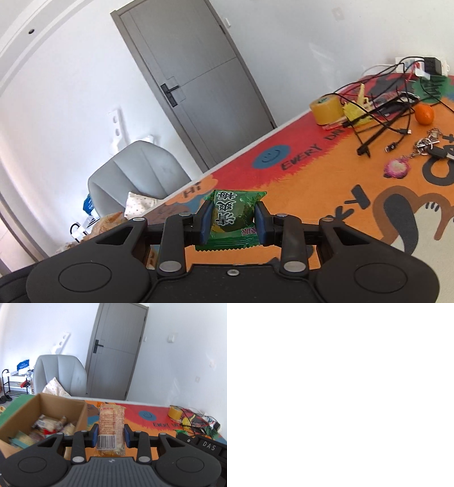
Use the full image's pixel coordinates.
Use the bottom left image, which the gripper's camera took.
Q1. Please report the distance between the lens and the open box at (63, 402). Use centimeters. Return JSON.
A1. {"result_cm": 28.5}

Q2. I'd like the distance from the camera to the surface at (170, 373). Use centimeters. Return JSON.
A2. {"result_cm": 109.2}

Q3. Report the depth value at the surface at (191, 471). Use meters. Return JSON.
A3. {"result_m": 0.039}

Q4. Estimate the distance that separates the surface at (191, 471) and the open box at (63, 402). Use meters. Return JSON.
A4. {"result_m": 0.306}

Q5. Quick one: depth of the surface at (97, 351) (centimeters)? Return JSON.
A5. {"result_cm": 171.3}

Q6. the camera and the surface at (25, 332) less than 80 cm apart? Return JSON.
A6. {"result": false}

